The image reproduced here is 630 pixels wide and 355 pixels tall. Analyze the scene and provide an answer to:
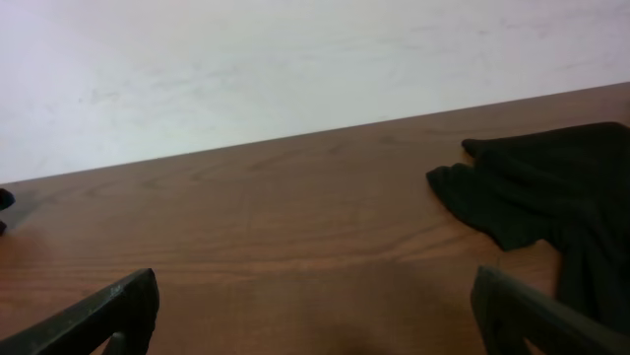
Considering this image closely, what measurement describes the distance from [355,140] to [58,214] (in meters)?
0.518

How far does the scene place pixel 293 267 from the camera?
1.084ft

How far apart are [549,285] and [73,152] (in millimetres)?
799

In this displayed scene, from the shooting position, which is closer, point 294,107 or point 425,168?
point 425,168

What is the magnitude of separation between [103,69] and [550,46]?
2.550 ft

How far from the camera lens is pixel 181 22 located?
525mm

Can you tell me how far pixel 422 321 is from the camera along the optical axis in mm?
251

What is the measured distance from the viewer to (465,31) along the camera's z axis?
1.726ft

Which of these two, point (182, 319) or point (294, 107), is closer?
point (182, 319)

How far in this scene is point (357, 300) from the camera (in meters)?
0.281

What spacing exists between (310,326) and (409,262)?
0.366ft

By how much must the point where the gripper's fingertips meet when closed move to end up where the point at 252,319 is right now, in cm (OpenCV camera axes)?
(-5.3, 9.3, 19.1)

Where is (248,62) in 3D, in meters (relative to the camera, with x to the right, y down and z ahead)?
(-0.111, -0.198, 0.556)

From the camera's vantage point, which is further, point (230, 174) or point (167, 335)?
point (230, 174)

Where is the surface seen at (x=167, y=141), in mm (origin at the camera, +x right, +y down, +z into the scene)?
(-288, -69, 634)

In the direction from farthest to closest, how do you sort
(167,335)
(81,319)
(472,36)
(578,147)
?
(472,36) → (578,147) → (167,335) → (81,319)

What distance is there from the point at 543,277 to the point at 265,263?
25.6 centimetres

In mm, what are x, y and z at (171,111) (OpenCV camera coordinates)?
(-266, -122, 603)

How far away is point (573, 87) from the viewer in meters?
0.569

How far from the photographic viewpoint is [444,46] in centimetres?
53.9

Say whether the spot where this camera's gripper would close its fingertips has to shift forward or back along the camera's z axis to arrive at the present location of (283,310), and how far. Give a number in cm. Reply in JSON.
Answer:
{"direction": "forward", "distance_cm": 19.2}

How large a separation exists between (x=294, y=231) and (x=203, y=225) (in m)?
0.133

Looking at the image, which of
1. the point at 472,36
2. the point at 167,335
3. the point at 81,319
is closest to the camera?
the point at 81,319

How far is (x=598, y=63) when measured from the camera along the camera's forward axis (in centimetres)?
54.8

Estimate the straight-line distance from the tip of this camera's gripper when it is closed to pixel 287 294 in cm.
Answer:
22.2

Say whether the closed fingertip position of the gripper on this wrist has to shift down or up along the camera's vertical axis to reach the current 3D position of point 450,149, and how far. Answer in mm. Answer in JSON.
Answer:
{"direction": "up", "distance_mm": 75}

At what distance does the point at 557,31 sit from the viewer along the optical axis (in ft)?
1.718
